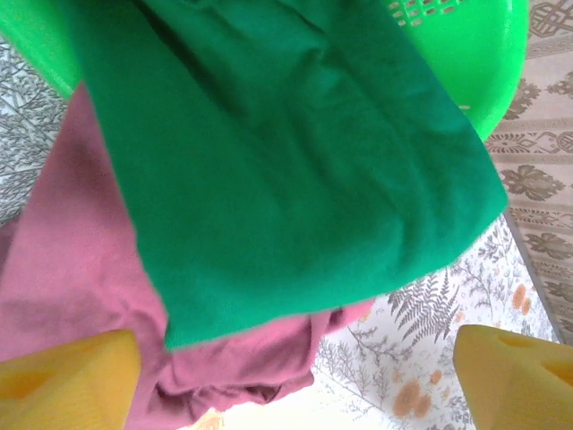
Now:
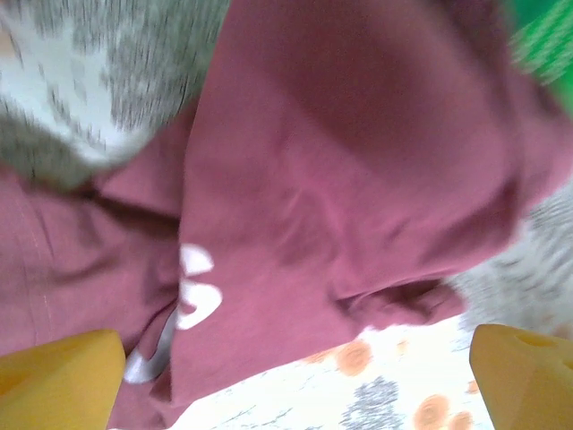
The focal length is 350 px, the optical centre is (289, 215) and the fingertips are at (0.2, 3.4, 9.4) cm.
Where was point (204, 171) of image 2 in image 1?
[15, 308]
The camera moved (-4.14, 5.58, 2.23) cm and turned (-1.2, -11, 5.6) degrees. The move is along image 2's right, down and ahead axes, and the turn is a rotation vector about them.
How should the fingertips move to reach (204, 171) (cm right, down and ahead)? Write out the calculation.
Same point in image 1: (15, 308)
Lens distortion: small
Corrected for the turn = (15, 308) rotated by (1.2, 11, -5.6) degrees = (120, 310)
Disparity in y = 310 - 171 = 139 px
Pixels from centre = 310 - 215 = 95 px
Depth = (focal length * move down - pixels from centre * move ahead) / disparity = (350 * 5.58 - 95 * 2.23) / 139 = (1953 - 211.85) / 139 = 1741.15 / 139 = 12.5 cm
Right of the camera = (x - centre x) * depth / focal length = (204 - 289) * 12.5 / 350 = -3.0 cm
Down from the camera = (y - centre y) * depth / focal length = (171 - 215) * 12.5 / 350 = -1.6 cm
From the fingertips = (right, down, depth) - fingertips = (-3.0, -1.6, 12.5) - (0.2, 3.4, 9.4) = (-3.2, -5.0, 3.1) cm
Between the fingers? no
